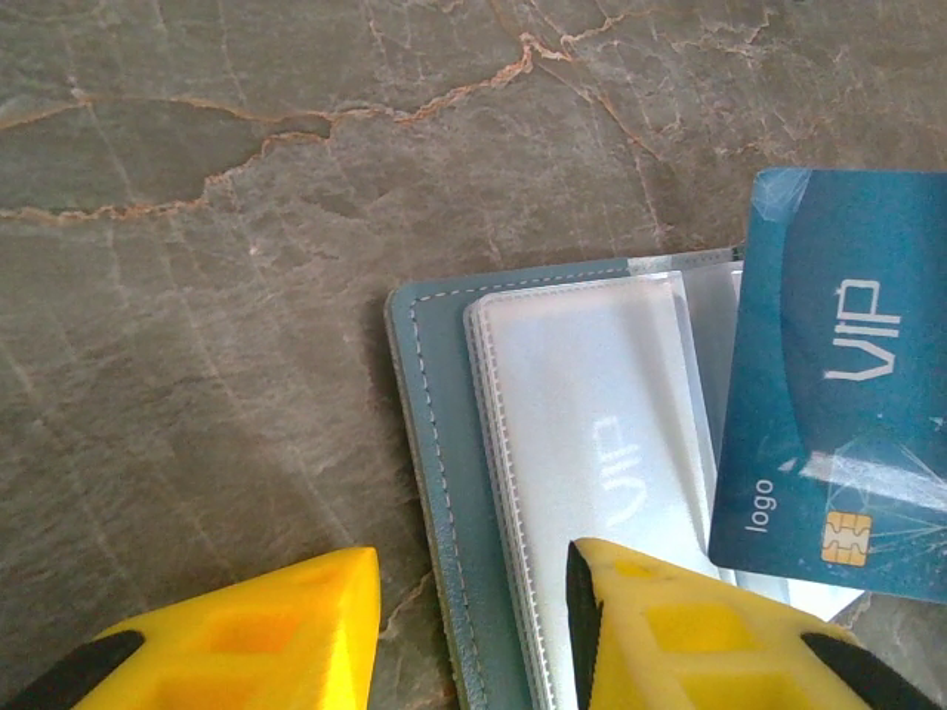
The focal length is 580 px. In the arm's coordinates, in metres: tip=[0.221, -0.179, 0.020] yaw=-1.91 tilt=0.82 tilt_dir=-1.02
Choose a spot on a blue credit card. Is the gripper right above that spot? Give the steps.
Blue credit card: at (833, 474)
Spot straight below the gripper: (458, 567)
Gap right in the image: about 0.072 m
Gap up in the image: about 0.013 m
Image right, in the arm's axes = (cos(yaw), sin(yaw)) = (cos(-1.91), sin(-1.91)) = (-0.333, -0.943)
Image up, in the arm's axes = (-sin(yaw), cos(yaw)) = (0.943, -0.333)
Move = gap right * image right + gap up * image up = 0.072 * (-0.333, -0.943) + 0.013 * (0.943, -0.333) = (-0.012, -0.072) m
New position = tip + move = (0.221, -0.179) + (-0.012, -0.072) = (0.209, -0.251) m
Distance to move = sqrt((-0.012)^2 + (-0.072)^2) = 0.073 m
Lined up (within 0.02 m)? 0.073 >= 0.02, so no
